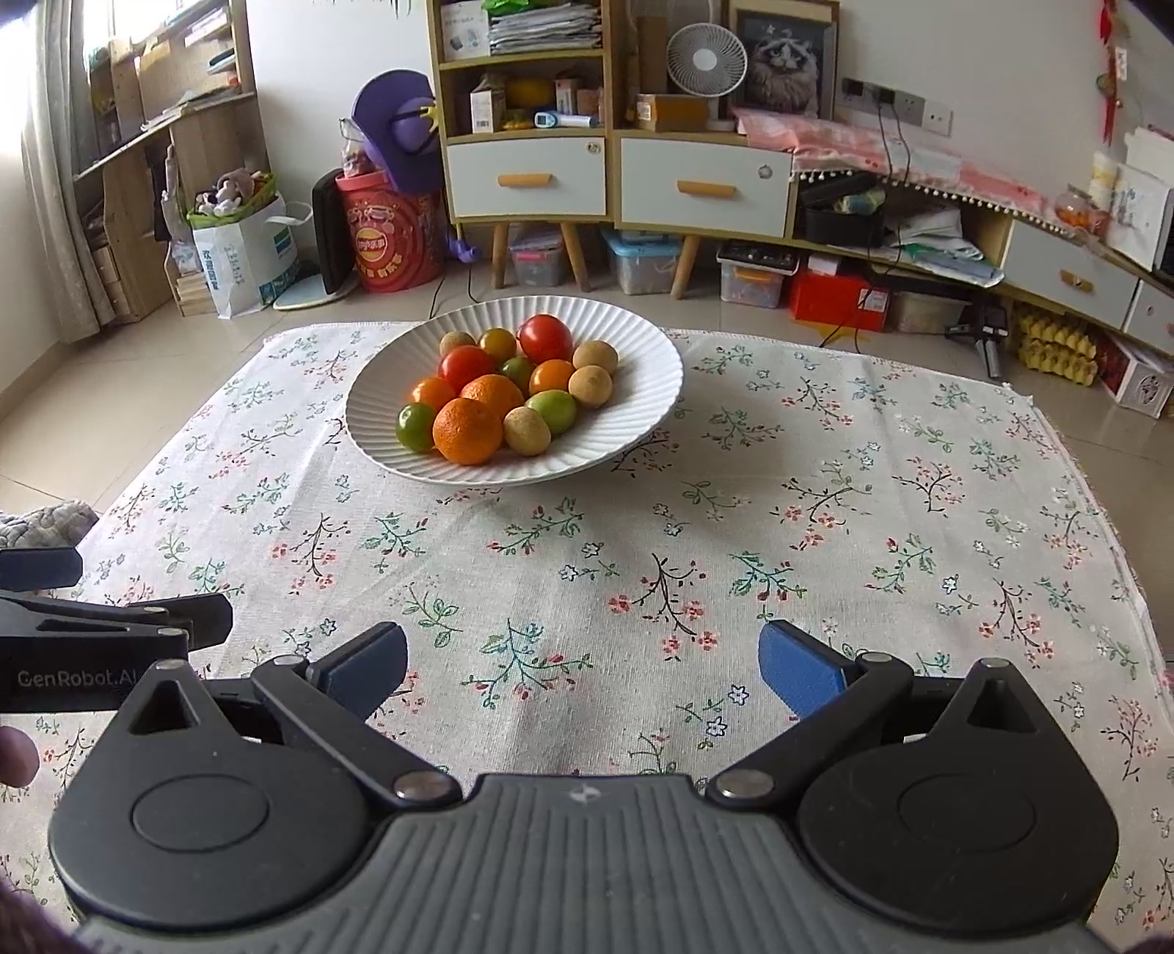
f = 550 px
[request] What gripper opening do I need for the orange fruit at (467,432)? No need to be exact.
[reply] About 0.03 meters
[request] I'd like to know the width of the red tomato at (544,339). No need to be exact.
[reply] About 0.03 meters
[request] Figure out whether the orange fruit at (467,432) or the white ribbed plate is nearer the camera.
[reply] The orange fruit
